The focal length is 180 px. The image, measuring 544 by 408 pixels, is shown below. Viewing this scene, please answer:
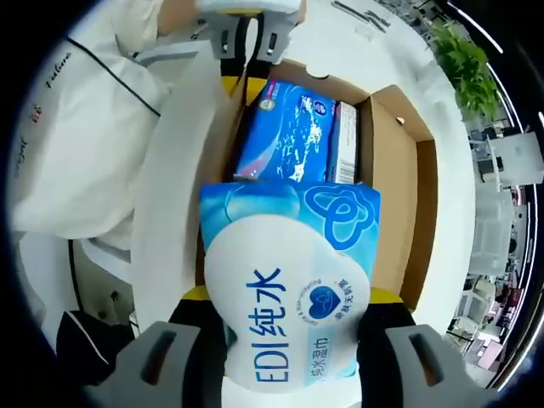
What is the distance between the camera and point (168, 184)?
198mm

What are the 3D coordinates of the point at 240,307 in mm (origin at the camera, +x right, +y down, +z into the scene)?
(-19, 41, 64)

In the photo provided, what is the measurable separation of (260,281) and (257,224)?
2.2 centimetres

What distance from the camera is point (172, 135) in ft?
0.655

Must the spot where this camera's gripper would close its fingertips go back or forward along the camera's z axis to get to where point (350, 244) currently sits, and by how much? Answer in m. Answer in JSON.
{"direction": "back", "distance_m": 0.050}

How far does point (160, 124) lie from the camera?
0.193 metres

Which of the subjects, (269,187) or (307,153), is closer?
(269,187)

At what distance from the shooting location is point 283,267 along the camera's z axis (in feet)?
0.218

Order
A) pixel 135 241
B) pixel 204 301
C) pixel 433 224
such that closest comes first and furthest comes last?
pixel 204 301
pixel 135 241
pixel 433 224

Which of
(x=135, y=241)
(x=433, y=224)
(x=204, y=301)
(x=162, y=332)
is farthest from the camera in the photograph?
(x=433, y=224)

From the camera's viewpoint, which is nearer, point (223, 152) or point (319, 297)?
point (319, 297)

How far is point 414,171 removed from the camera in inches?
9.43

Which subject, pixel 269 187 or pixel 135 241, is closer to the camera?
pixel 269 187

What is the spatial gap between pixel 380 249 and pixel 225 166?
0.210 meters

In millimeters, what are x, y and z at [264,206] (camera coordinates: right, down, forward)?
(-9, 0, 78)

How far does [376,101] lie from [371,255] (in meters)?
0.212

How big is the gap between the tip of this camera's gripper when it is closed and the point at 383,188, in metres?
0.141

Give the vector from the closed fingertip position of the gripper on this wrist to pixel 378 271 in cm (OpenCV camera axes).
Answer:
(10.3, 2.4, 6.1)

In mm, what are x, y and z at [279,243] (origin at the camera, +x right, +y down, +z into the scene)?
(-2, 14, 68)

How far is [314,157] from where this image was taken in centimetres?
19.3

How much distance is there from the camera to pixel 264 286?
0.213ft

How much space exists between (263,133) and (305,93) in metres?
0.082

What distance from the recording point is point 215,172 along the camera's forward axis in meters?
0.178

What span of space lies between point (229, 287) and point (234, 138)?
0.623 ft

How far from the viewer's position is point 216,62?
0.706ft

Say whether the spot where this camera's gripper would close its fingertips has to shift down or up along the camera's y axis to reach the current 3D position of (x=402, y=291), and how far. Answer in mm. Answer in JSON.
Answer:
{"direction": "down", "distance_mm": 86}

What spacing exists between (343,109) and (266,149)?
0.120 metres
